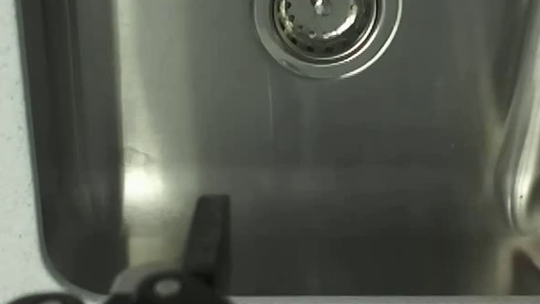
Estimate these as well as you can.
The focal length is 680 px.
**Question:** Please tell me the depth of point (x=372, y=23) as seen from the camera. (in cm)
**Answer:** 54 centimetres

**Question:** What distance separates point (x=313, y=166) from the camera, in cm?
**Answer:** 59 centimetres

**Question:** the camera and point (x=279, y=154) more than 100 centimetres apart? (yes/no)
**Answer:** No

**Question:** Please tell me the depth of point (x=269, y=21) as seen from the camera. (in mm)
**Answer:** 537 millimetres

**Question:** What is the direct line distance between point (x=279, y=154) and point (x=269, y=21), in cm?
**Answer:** 11 centimetres

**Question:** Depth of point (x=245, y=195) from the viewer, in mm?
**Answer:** 591 millimetres

